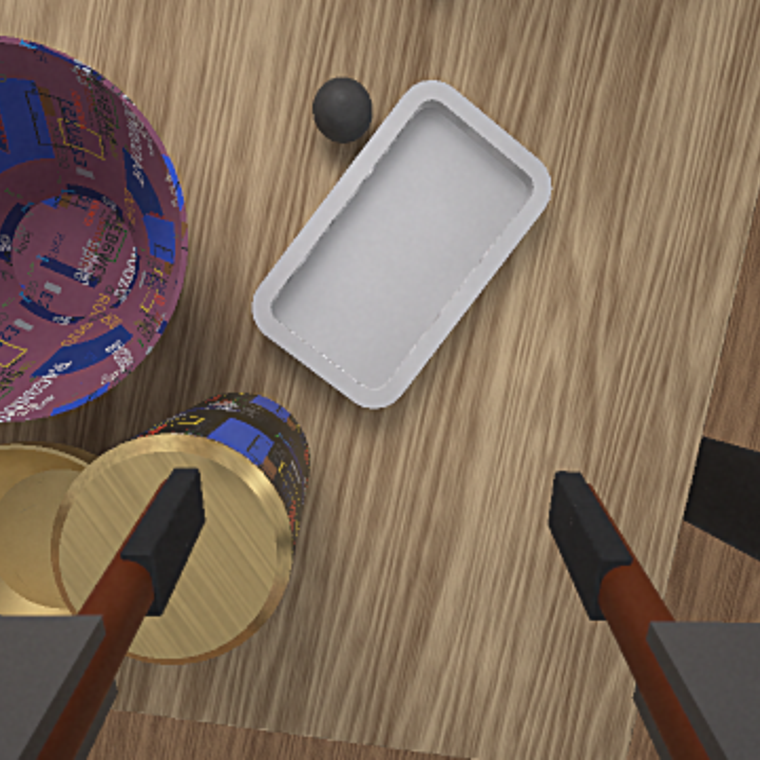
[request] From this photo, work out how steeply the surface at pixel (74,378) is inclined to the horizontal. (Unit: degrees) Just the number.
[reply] 62
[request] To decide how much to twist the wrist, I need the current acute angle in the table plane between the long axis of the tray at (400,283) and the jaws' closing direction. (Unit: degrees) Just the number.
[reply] 53
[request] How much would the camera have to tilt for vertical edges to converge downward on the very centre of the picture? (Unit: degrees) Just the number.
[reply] 6
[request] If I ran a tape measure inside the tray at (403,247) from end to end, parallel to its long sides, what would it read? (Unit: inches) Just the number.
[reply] 5
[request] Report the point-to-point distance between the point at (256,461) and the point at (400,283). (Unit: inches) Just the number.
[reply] 5
